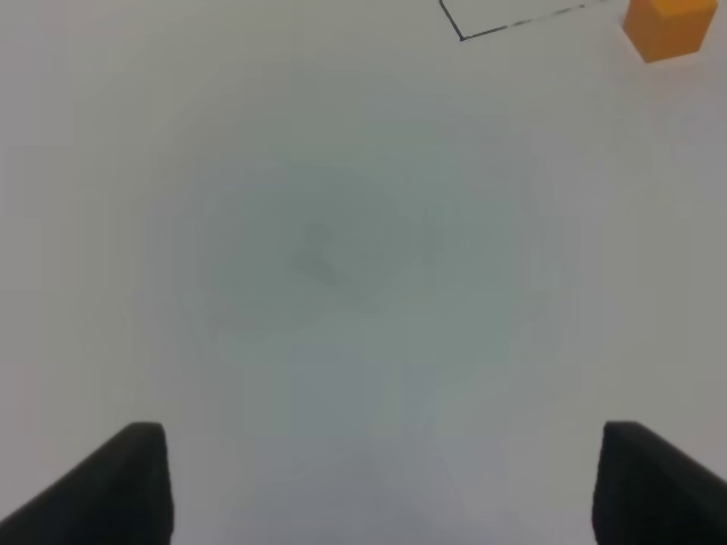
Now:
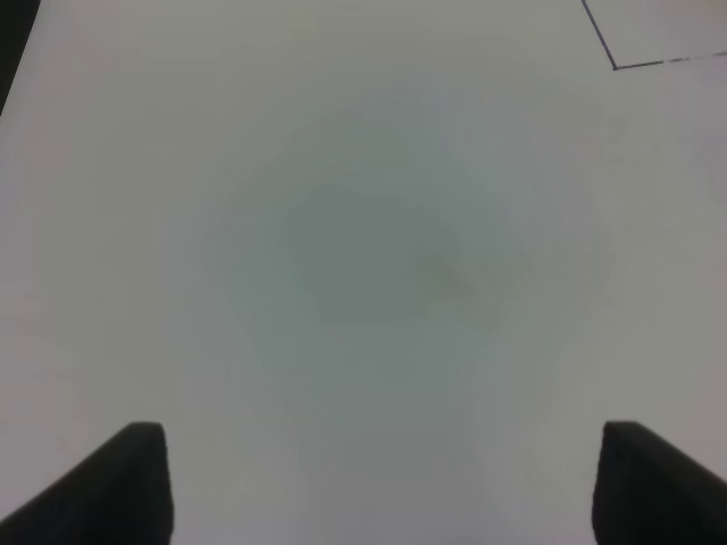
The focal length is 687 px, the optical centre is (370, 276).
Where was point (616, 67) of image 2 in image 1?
[462, 37]
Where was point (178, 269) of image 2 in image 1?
[41, 310]
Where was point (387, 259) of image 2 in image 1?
[265, 264]
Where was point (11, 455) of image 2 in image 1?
out of view
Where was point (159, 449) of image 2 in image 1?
on the gripper
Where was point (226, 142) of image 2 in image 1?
[73, 164]
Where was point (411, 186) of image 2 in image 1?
[279, 185]
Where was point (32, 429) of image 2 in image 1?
out of view
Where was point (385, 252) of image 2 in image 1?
[262, 257]
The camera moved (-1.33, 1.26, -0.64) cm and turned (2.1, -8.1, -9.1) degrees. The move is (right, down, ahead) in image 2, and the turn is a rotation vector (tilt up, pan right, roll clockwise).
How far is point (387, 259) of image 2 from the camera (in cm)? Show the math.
In image 1: (265, 264)
Lens distortion: small
Without the rotation = (265, 264) rotated by (-2.1, 8.1, 9.1) degrees = (364, 280)
Disparity in x = 364 - 387 = -23 px
Pixels from centre = 364 - 370 = -6 px
Depth = (focal length * move right - pixels from centre * move ahead) / disparity = (687 * (-1.33) - (-6) * (-0.64)) / (-23) = (-913.71 - 3.84) / (-23) = -917.55 / (-23) = 39.9 cm
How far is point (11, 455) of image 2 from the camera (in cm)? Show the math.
In image 1: out of view, so can't triangulate
Depth: about 34.8 cm
